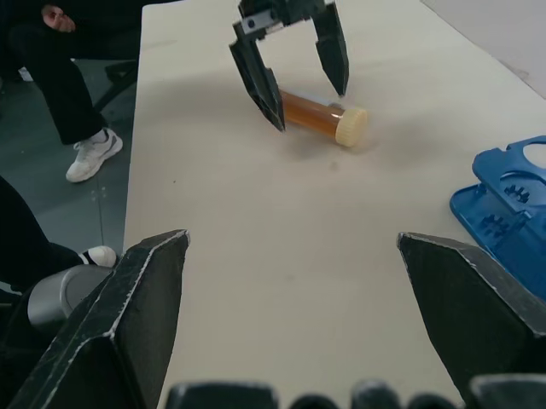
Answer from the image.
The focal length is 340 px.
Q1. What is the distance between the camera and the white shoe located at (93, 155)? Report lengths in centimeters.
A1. 135.1 centimeters

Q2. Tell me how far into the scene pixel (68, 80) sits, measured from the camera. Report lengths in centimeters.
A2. 110.6 centimeters

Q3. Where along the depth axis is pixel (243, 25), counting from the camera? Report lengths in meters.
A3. 0.236 meters

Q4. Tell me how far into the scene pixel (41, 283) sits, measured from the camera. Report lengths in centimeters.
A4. 38.7 centimeters

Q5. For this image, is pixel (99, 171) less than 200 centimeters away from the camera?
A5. Yes

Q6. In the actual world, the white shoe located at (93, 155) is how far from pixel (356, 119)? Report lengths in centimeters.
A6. 134.0 centimeters

